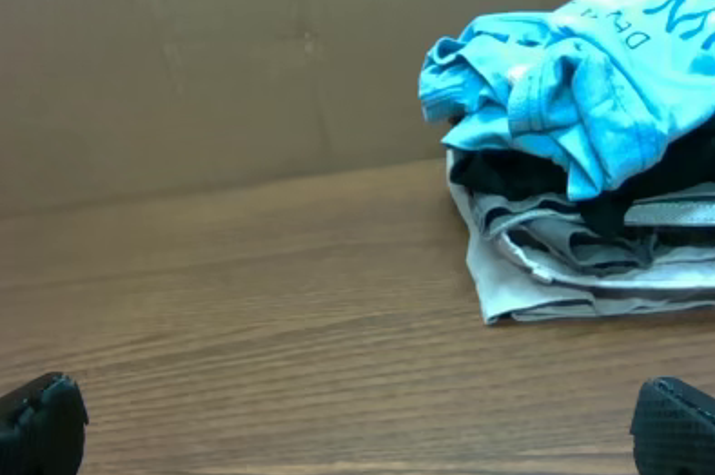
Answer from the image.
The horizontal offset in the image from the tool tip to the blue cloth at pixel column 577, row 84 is 12.0 centimetres right.
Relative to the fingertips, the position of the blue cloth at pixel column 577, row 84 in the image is higher.
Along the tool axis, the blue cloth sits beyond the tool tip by 25.0 centimetres.
